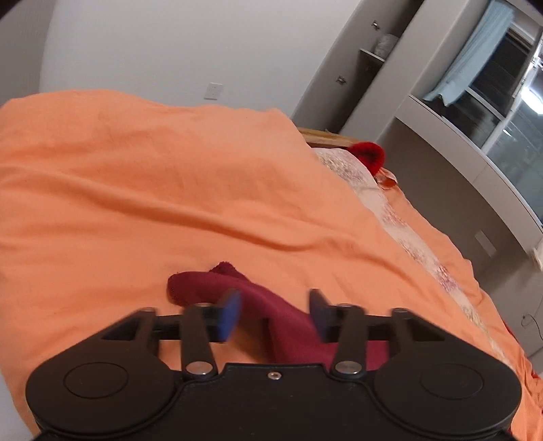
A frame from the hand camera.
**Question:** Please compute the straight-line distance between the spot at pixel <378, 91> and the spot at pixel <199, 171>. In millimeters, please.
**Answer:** 1754 mm.

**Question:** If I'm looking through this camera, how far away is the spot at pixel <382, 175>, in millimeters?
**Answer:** 1113 mm.

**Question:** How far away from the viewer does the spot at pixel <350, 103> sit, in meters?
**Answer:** 2.001 m.

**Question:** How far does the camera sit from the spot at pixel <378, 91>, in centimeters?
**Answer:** 149.2 cm.

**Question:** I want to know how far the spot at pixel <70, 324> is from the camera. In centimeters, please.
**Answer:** 13.3 cm.

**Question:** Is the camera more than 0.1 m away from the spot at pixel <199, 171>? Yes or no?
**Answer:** Yes.

